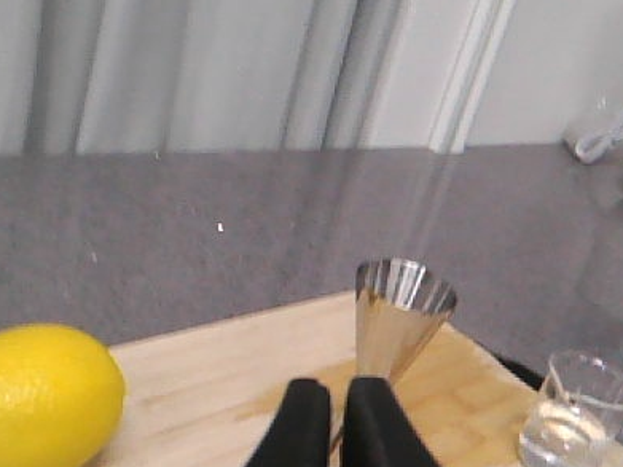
Could you estimate how far the surface at [18, 418] is from the camera?
304 millimeters
please estimate depth for the surface at [231, 158]
823 millimeters
camera to the surface at [134, 174] distance pls
717 millimeters
Let me know the depth of the surface at [580, 58].
1205 millimeters
The surface at [593, 21] closer than 500 millimeters to the lens?
no
Tell me how far into the scene the surface at [279, 262] sits, measured from the camera.
635 millimeters
How far back from the lens is the surface at [16, 169]?
664 millimeters
Can you measure the surface at [593, 21] to the surface at [279, 262]?
792 millimeters
